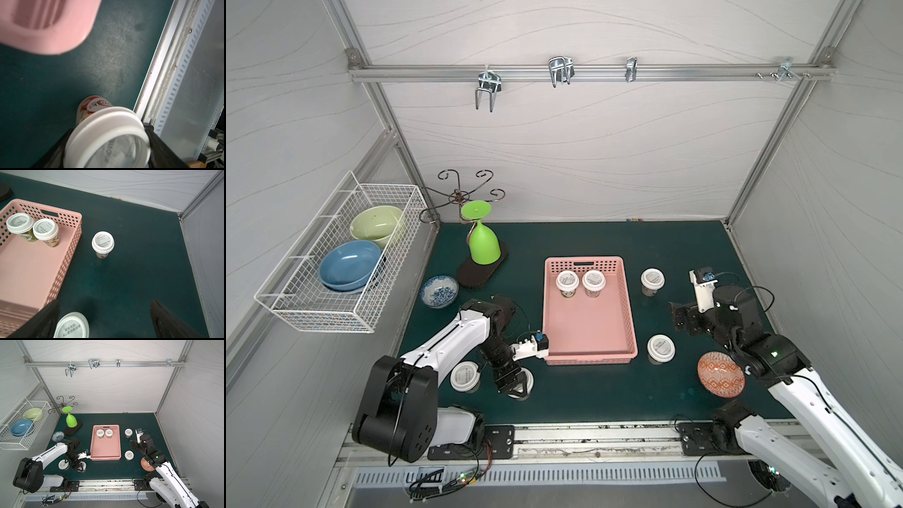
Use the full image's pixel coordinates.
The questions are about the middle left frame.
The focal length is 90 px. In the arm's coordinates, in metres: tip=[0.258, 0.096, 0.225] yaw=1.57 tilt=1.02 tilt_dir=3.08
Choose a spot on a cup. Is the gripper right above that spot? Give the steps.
Cup: at (72, 326)
Where the gripper would land: (95, 311)
Error right in the picture: about -0.051 m
Error up in the picture: about -0.028 m
Picture right, in the arm's axes = (cos(yaw), sin(yaw)) = (cos(1.57), sin(1.57)) = (0.001, 1.000)
Picture up, in the arm's axes = (-sin(yaw), cos(yaw)) = (-1.000, 0.001)
Move = error right * picture right + error up * picture up = -0.051 * (0.001, 1.000) + (-0.028) * (-1.000, 0.001) = (0.028, -0.051) m
Target = tip + move = (0.258, 0.096) + (0.028, -0.051) = (0.286, 0.045) m
Distance to move = sqrt(0.028^2 + (-0.051)^2) = 0.058 m
Lined up (within 0.02 m)? 0.058 >= 0.02, so no
